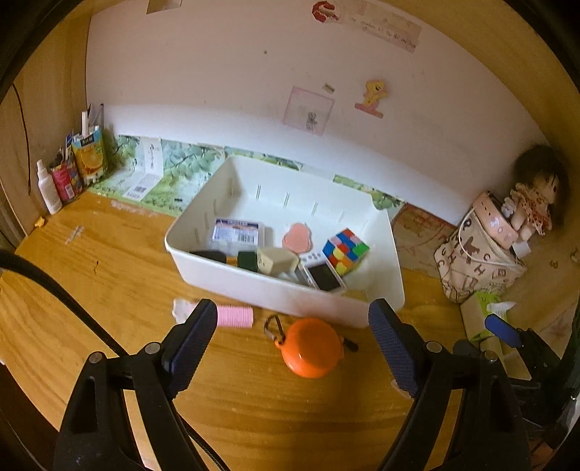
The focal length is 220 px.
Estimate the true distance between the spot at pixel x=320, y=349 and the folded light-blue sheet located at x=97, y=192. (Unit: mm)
I can't see the folded light-blue sheet here.

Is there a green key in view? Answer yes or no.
no

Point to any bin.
x=290, y=300

